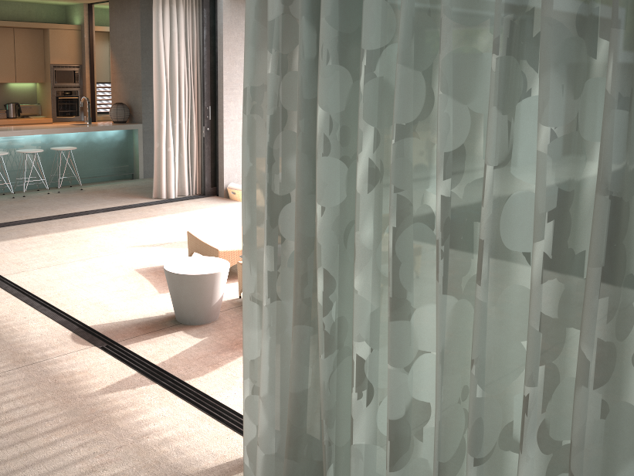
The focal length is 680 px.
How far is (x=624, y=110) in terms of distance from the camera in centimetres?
157

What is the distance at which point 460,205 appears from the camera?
1.99m

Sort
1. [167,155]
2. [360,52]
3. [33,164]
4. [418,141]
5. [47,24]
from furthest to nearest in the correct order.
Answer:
[47,24]
[33,164]
[167,155]
[360,52]
[418,141]

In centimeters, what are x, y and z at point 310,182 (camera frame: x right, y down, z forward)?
(-2, -19, 237)

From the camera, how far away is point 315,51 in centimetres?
228

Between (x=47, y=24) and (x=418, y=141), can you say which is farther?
(x=47, y=24)

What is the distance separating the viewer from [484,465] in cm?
206

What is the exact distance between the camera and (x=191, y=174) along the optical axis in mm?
9670

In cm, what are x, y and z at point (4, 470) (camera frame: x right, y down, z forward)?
(-138, 102, 311)

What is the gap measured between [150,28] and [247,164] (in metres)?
8.99

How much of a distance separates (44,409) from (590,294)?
2948mm

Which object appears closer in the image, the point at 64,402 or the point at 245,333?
the point at 245,333

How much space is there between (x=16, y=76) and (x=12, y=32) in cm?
74

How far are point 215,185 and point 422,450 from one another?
25.5 ft

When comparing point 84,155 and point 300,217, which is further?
point 84,155

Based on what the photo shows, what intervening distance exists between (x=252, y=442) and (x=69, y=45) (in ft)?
35.3

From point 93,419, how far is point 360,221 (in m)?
2.09

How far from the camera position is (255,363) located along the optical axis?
2.77 meters

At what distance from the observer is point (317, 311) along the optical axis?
8.22ft

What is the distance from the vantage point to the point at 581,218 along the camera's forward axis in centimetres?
183

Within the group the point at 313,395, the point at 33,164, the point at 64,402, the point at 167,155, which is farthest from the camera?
the point at 33,164

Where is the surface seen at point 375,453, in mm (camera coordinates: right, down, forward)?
(198, 724, 2423)

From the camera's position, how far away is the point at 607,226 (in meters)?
1.64
